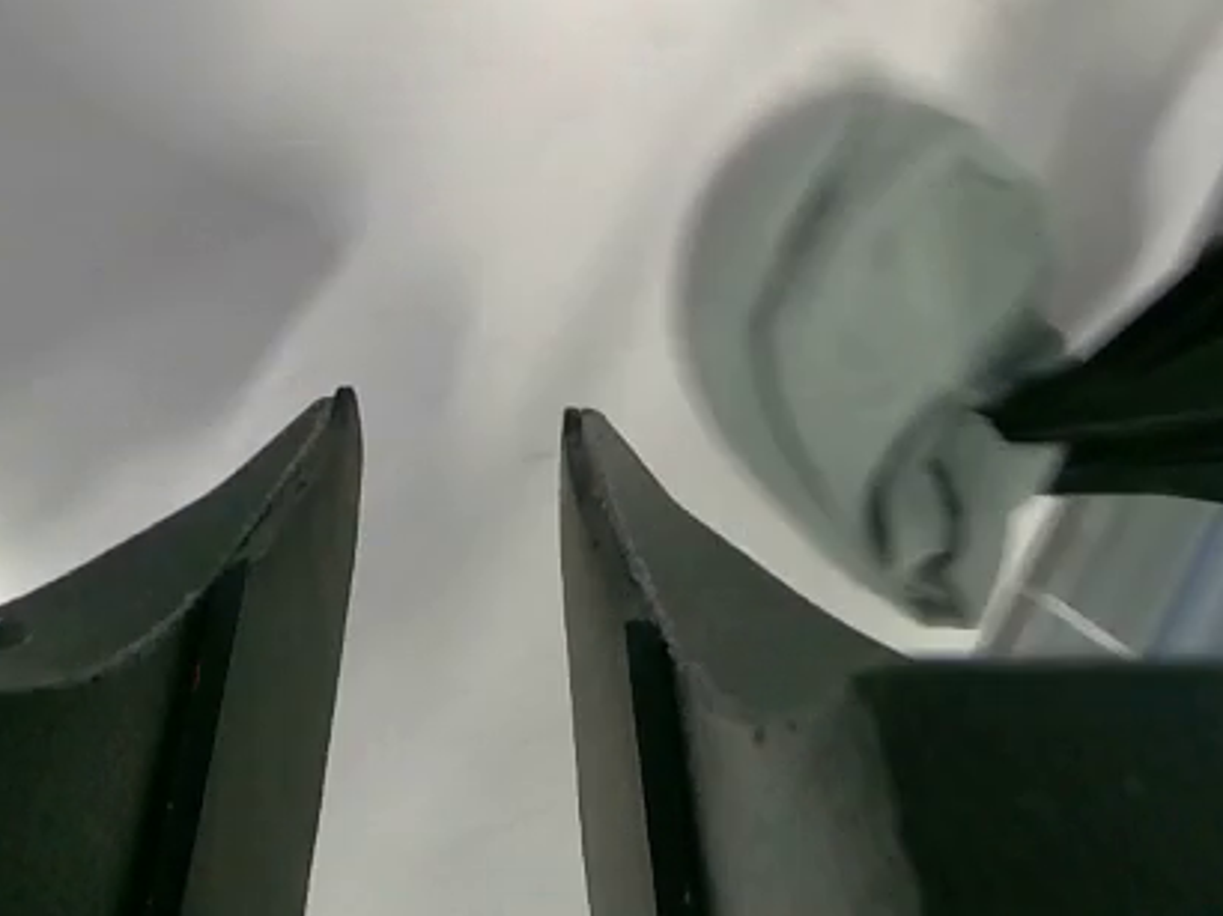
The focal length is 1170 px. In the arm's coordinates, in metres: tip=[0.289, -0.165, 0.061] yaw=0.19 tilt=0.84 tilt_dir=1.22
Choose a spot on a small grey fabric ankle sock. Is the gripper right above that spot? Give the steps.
Small grey fabric ankle sock: at (863, 281)
Where the gripper would land: (317, 346)
Offset right in the image ≈ 0.127 m
Offset up in the image ≈ 0.000 m
Image right, in the arm's axes = (cos(yaw), sin(yaw)) = (cos(0.19), sin(0.19)) = (0.982, 0.189)
Image up, in the arm's axes = (-sin(yaw), cos(yaw)) = (-0.189, 0.982)
Move = offset right * image right + offset up * image up = 0.127 * (0.982, 0.189) + 0.000 * (-0.189, 0.982) = (0.125, 0.024) m
New position = tip + move = (0.289, -0.165) + (0.125, 0.024) = (0.414, -0.141) m
Distance to move = sqrt(0.125^2 + 0.024^2) = 0.127 m
Lined up (within 0.02 m)? 0.127 >= 0.02, so no
